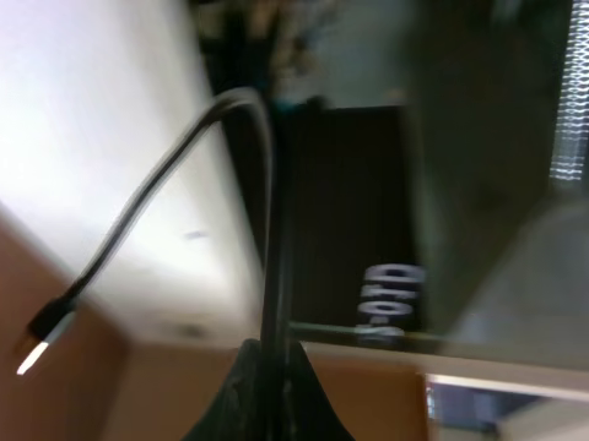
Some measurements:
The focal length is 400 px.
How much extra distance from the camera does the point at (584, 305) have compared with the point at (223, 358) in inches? around 23.6 inches
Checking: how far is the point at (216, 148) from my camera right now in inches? around 20.2 inches
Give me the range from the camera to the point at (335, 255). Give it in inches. around 34.1 inches
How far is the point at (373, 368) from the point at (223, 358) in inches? around 15.6 inches
